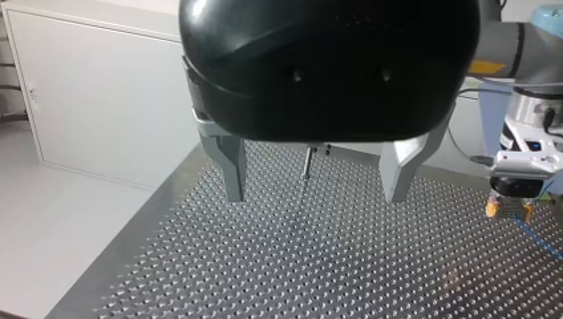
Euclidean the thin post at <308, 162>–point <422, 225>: 25.0cm.
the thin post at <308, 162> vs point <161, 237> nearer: Point <161, 237>.
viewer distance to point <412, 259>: 67.3cm.
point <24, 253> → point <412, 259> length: 144.4cm.
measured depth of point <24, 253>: 149.5cm.
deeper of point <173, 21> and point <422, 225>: Point <173, 21>.
